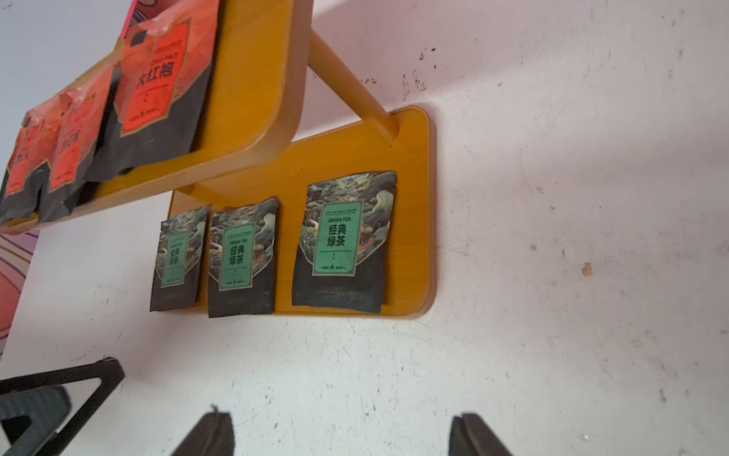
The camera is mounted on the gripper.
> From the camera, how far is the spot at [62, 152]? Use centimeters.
Roughly 20.2 centimeters.
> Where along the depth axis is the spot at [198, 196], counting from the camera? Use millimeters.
I'd say 368 millimeters.
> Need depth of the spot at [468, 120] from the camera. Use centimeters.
Approximately 24.6 centimeters.
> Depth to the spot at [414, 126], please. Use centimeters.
Depth: 25.6 centimeters.
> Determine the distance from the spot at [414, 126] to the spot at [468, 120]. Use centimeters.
I'd say 3.5 centimeters.
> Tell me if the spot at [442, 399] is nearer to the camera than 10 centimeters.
no
